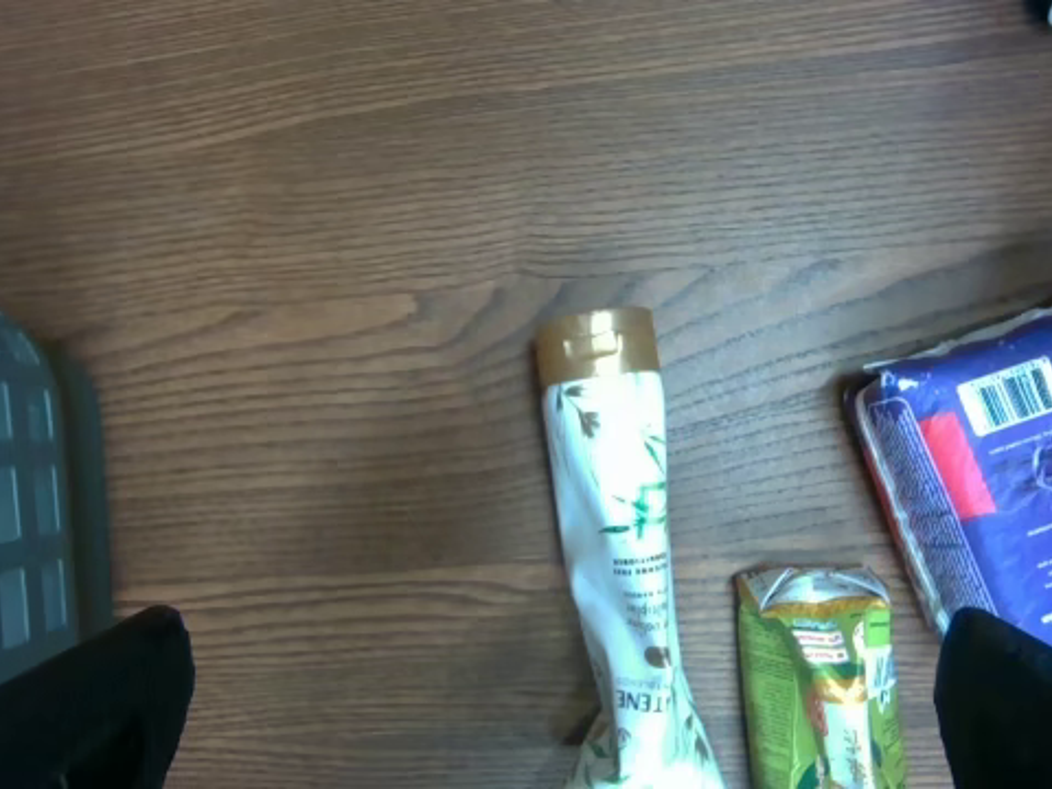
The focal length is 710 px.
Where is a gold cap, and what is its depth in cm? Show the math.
Location: (595, 342)
Opposite edges: (538, 353), (655, 335)
Size in the image = sqrt((655 - 538)^2 + (353 - 335)^2) = 118 px
Actual size: about 4.6 cm
Depth = focal length * actual size / size in the image = 710 * 4.6 / 118 = 27.7 cm
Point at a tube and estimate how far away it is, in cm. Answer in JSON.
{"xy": [647, 748], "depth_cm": 24.8}
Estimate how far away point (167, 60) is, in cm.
33.8
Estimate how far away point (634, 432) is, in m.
0.260
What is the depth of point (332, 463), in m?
0.319
